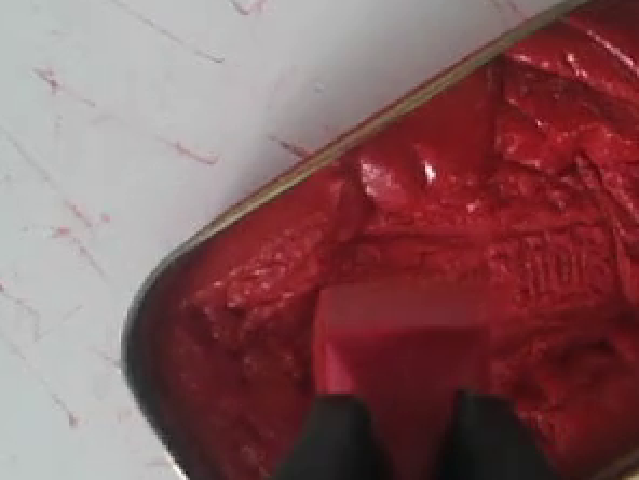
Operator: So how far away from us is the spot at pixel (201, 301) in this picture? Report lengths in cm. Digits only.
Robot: 21.2
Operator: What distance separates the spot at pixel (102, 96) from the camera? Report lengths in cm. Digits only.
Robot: 22.6
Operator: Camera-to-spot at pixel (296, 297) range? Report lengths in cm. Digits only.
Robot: 21.5
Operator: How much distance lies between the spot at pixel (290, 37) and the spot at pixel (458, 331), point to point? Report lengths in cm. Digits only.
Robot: 11.7
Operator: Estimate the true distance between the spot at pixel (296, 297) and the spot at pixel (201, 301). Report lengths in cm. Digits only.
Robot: 1.9
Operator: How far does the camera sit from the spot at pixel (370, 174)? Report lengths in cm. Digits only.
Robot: 20.5
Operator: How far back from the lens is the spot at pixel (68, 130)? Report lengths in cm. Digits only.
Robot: 22.8
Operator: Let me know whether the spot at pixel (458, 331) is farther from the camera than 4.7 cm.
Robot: yep
